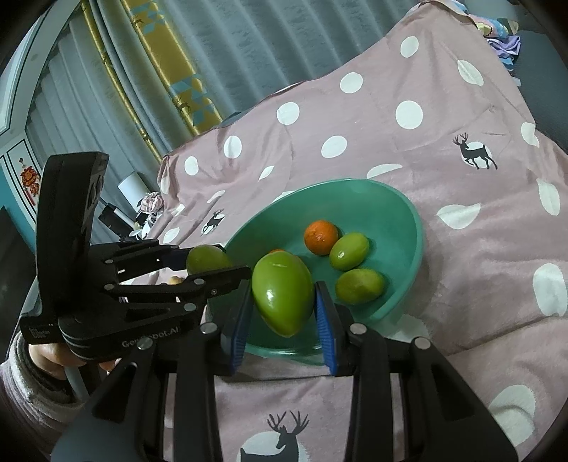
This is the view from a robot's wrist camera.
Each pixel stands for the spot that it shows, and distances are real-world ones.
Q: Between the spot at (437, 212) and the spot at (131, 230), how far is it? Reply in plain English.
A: Approximately 1.720 meters.
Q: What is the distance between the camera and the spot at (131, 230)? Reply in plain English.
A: Close to 1.316 meters.
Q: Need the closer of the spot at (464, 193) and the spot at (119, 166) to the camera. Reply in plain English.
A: That would be the spot at (464, 193).
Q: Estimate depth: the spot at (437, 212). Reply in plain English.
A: 0.228 meters from the camera.
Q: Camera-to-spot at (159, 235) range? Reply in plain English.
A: The spot at (159, 235) sits about 0.643 meters away.
